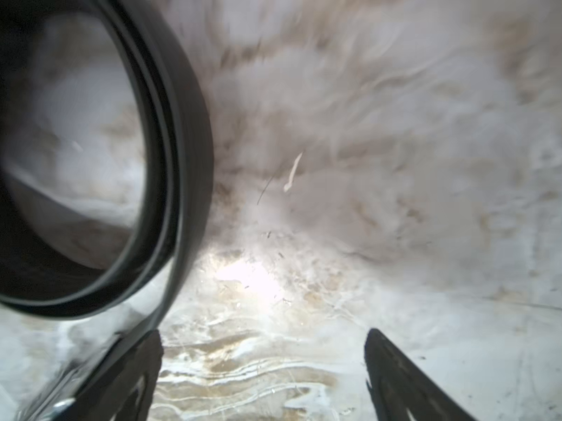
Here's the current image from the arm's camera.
Input: Estimate the distance from the camera to the spot at (63,385). I need it in cm. No need to be exact. Reply in plain English.
Output: Approximately 15 centimetres.
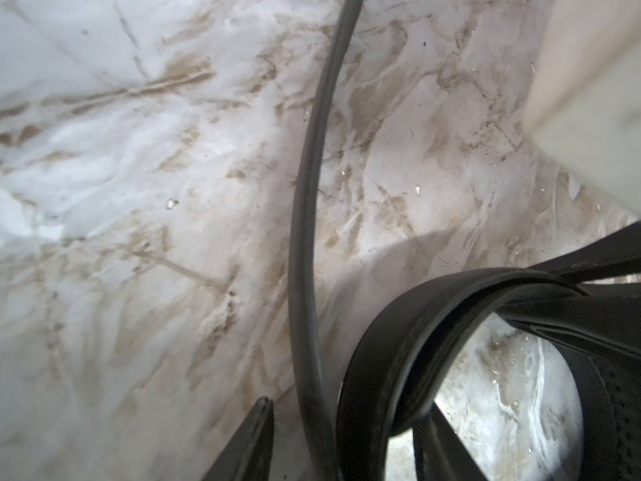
Input: Estimate the distance from the camera to the spot at (155,11). I need it in cm. No need to be exact. Reply in plain English.
Output: Approximately 12 centimetres.
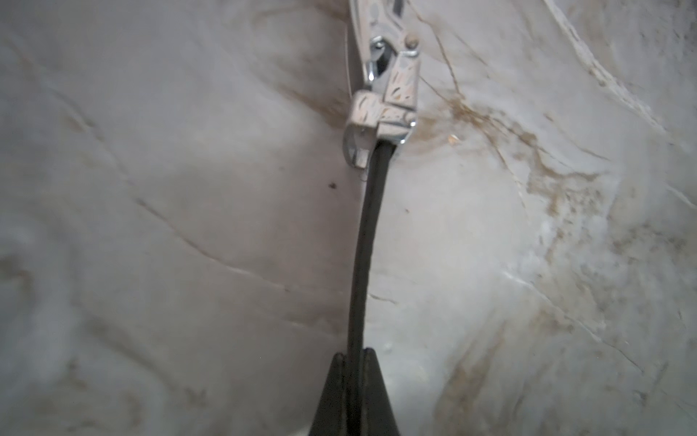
Input: Estimate the distance from the camera to the spot at (491,292). I need it in cm. No need to be exact. Reply in plain English.
Output: Approximately 12 centimetres.
